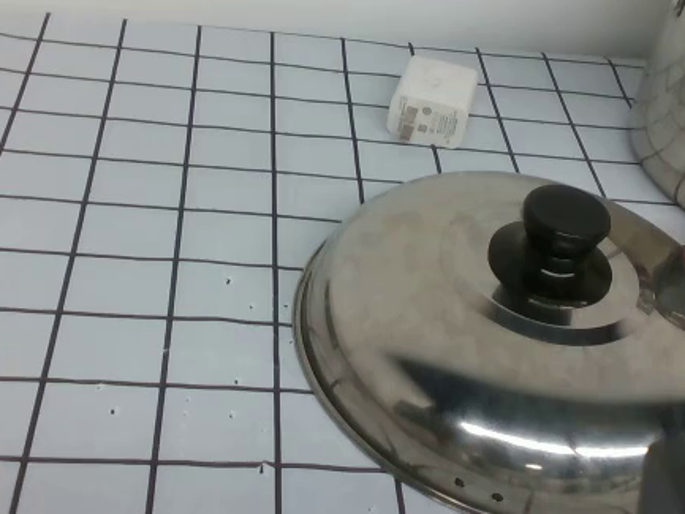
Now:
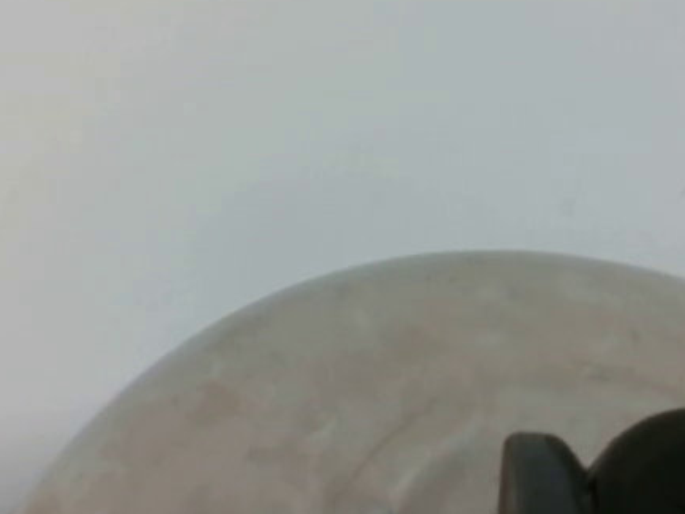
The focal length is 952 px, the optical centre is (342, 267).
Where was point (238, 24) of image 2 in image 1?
out of view
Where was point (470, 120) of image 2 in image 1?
out of view
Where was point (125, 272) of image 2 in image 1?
out of view
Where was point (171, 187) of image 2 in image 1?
out of view
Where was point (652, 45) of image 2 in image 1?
out of view
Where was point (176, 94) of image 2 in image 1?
out of view
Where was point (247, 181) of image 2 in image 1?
out of view
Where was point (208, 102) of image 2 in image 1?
out of view
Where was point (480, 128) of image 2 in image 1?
out of view
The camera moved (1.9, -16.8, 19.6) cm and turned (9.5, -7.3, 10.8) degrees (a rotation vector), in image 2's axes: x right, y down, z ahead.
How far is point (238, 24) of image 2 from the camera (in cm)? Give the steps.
Match in image 1: out of view, so can't triangulate
Depth ≈ 36.2 cm
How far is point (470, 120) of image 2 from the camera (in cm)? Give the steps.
Match in image 1: out of view, so can't triangulate
Depth ≈ 39.3 cm
